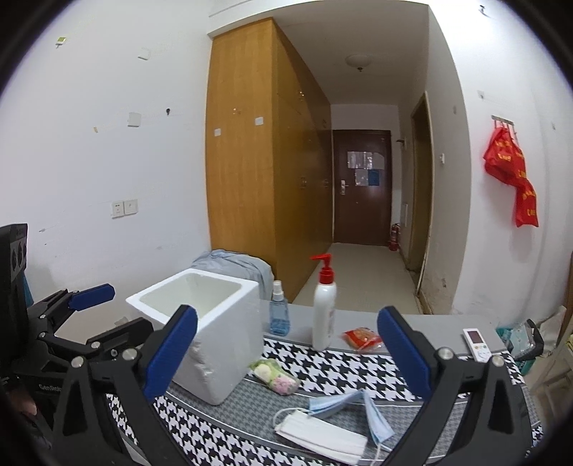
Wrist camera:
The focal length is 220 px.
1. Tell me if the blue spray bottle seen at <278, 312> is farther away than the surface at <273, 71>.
Nope
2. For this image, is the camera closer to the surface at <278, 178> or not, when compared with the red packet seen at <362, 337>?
Nope
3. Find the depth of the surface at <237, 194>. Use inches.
Approx. 61.6in
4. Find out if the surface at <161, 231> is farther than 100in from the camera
Nope
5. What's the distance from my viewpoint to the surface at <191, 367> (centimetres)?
Approx. 25.1cm
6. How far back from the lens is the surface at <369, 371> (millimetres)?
Approx. 340mm
